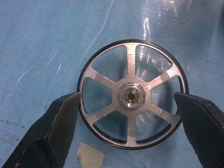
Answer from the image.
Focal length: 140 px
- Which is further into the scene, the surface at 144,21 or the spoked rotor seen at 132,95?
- The surface at 144,21.
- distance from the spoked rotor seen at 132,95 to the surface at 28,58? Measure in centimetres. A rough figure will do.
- 10cm.
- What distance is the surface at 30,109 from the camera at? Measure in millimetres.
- 123mm.
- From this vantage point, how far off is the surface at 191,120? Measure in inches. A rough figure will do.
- 3in.
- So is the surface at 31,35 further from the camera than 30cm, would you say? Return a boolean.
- False
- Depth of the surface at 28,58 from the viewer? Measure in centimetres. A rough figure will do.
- 13cm.
